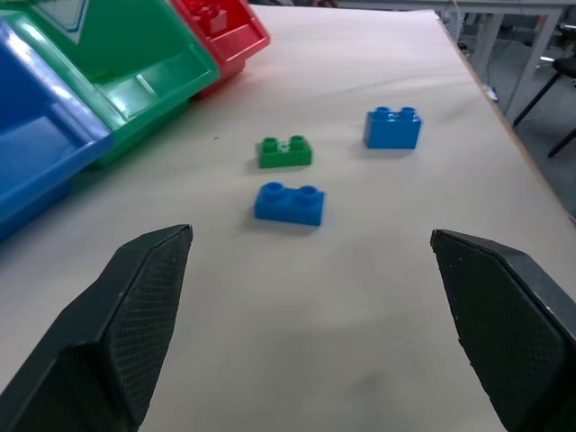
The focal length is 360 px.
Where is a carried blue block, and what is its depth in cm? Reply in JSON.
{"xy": [52, 135], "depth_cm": 15.0}
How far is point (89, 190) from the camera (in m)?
0.19
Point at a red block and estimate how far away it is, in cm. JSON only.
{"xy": [227, 26], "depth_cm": 32.1}
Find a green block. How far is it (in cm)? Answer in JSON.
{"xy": [276, 153], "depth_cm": 20.9}
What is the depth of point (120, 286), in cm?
6.4
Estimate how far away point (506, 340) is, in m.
0.07
